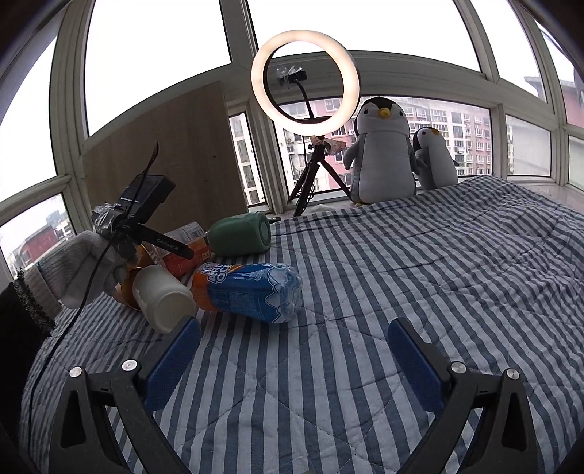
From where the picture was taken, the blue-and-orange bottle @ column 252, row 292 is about 22.4 centimetres away.
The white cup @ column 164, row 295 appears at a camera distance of 23.3 centimetres.
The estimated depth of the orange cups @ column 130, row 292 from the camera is 29.3 centimetres.
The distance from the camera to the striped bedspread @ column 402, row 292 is 24.6 centimetres.
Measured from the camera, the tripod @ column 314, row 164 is 50.1 centimetres away.
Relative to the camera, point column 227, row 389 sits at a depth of 17.8 centimetres.
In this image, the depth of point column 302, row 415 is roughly 14.6 centimetres.
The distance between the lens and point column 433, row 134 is 50.4 centimetres.
